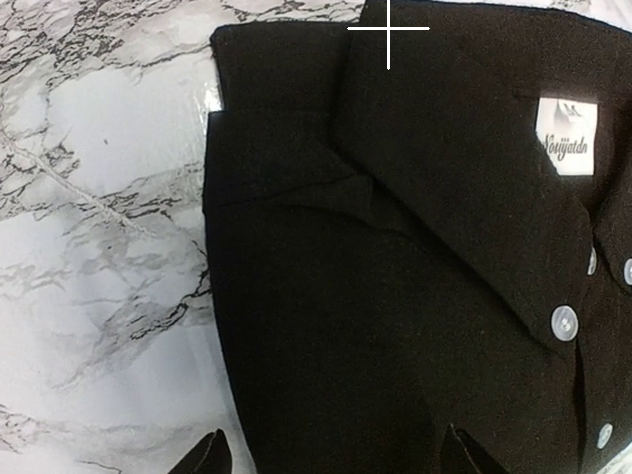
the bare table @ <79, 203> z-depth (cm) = 10.2
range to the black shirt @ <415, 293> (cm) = 11.3
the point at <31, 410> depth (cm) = 9.5
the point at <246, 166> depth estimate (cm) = 11.2
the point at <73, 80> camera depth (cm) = 10.0
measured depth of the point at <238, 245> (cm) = 11.3
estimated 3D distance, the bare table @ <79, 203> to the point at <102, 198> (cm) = 0.8
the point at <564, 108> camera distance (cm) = 10.7
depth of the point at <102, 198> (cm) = 10.4
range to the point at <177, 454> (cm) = 10.9
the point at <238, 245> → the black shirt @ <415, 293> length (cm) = 5.6
